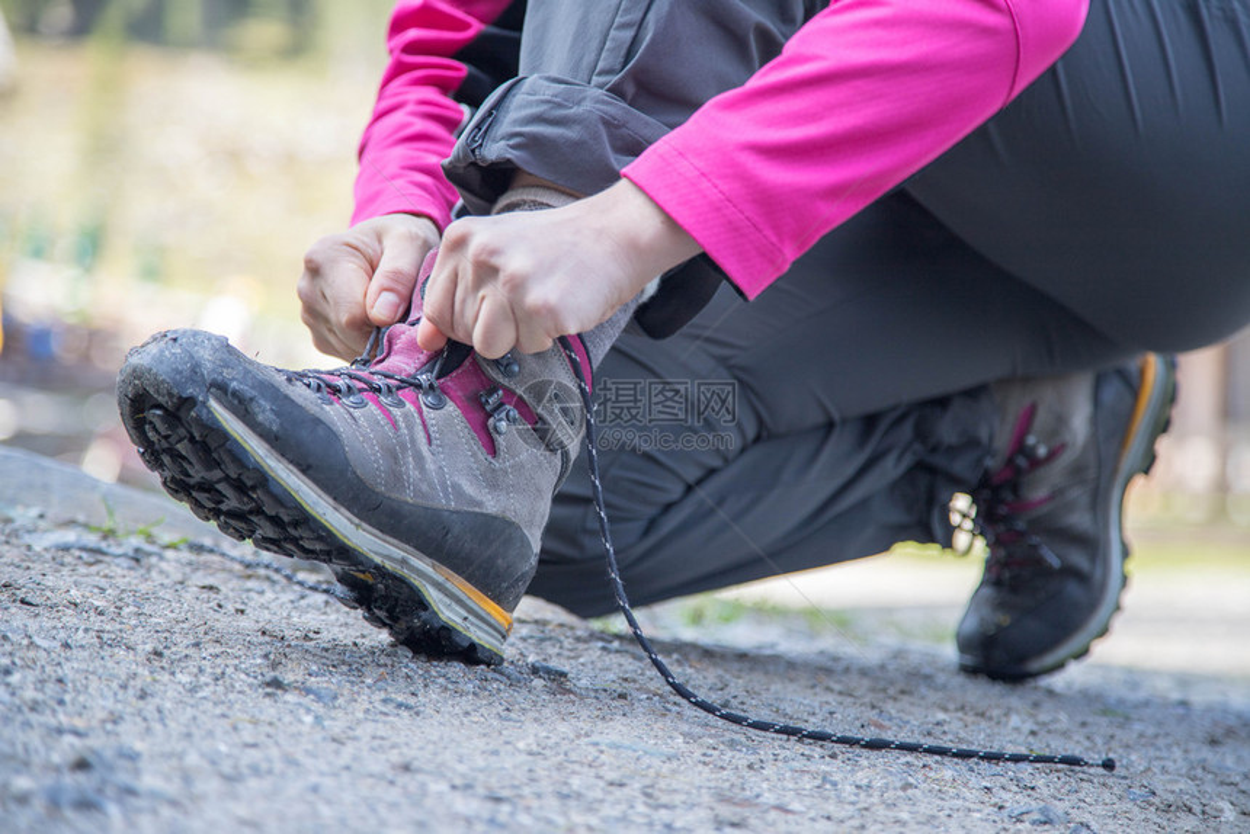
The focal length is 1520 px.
Before I do anything, I need to know how wide the long untied shoelace located at (739, 717) is.
0.2 inches
What's the range from the camera to the boot sole located at (305, 523)?
[1] 51.4 inches [2] 81.6 inches [3] 20.4 inches [4] 32.4 inches
[4] 32.4 inches
Which is nearest the camera out of the second hiking boot located at (1058, 515) and the long untied shoelace located at (739, 717)?
[1] the long untied shoelace [2] the second hiking boot
[1] the long untied shoelace
From the image, estimate how long the boot sole located at (305, 523) really is.
[1] 9.8 inches [2] 5.1 inches [3] 2.7 inches
[1] 9.8 inches
Tell me how long the gray and pink hiking boot located at (375, 465) is, end to end.
[1] 9.8 inches [2] 6.8 inches [3] 14.1 inches [4] 4.7 inches
[1] 9.8 inches
The second hiking boot located at (1058, 515) and the gray and pink hiking boot located at (375, 465): distance?
[1] 77.9 inches [2] 45.6 inches [3] 26.7 inches
[3] 26.7 inches
How much distance separates the camera from the gray and pink hiking boot located at (375, 465)?
[1] 33.2 inches [2] 16.4 inches [3] 8.1 inches [4] 4.0 inches
[1] 33.2 inches
